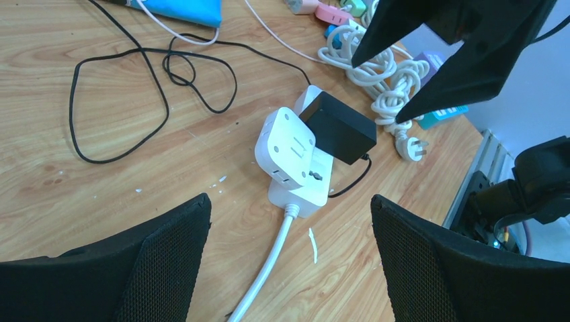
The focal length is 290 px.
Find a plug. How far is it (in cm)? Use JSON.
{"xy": [410, 145], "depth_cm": 40.9}
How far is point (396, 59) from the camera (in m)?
0.598
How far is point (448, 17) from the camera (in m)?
0.240
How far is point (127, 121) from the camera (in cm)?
24.5
